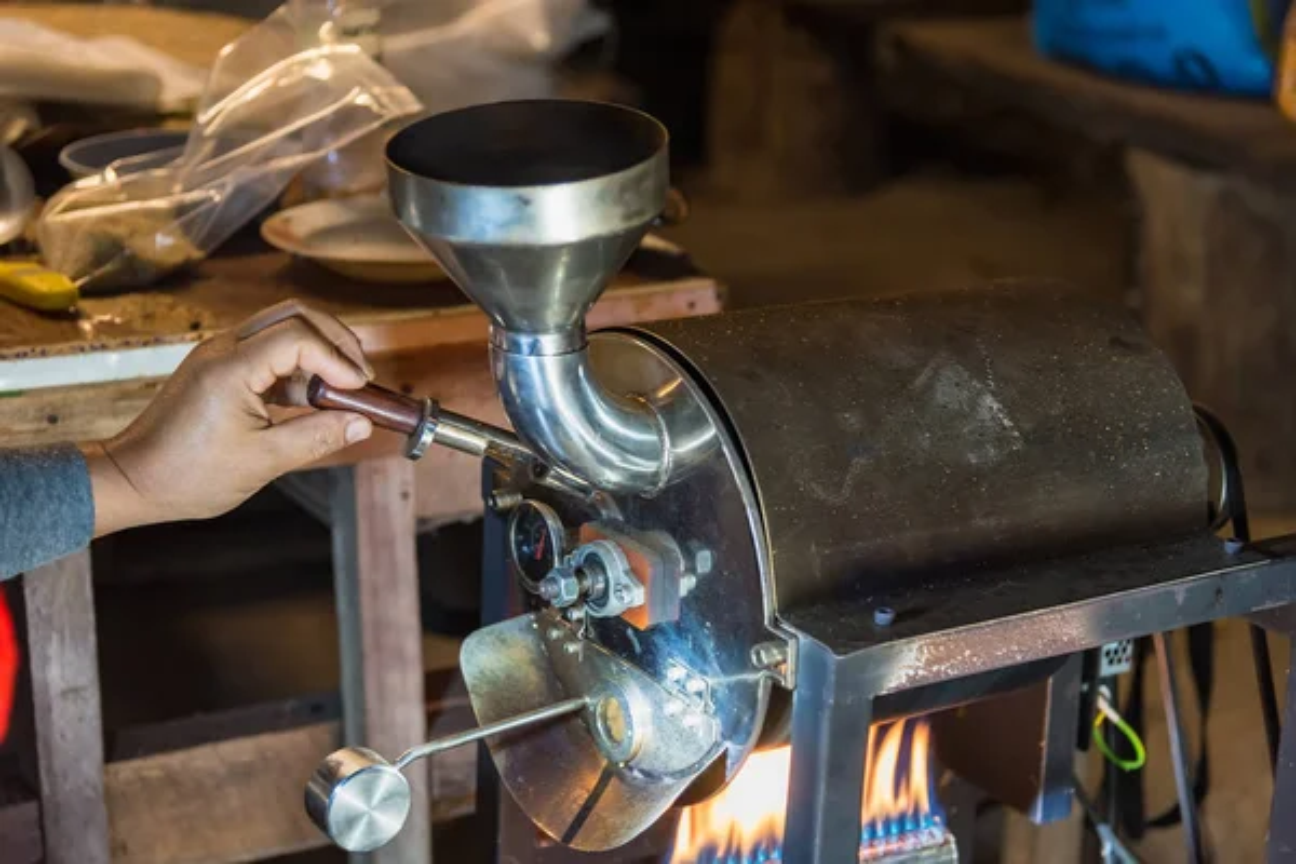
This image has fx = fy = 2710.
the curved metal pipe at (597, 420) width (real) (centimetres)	5
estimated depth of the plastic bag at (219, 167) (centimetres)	188
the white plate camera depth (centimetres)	187
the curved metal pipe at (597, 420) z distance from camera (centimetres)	138
